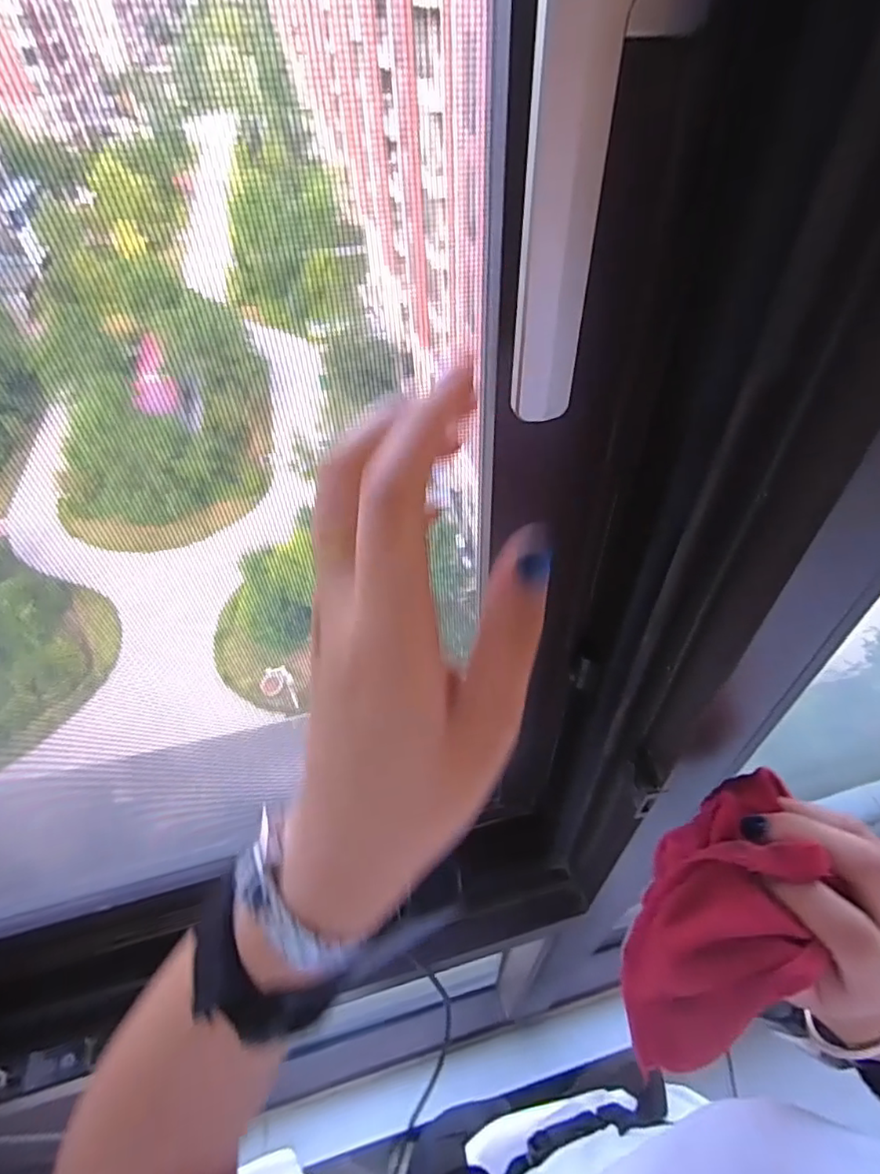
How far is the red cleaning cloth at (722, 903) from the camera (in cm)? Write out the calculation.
Edges: (726, 780), (726, 1052)
True size ≈ 11.5 cm
Apparent size = 1052 − 780 = 272 px
Focal length ≈ 590 px
Distance from the camera = focal length × true size ÷ apparent size = 590 × 11.5 ÷ 272 = 24.9 cm
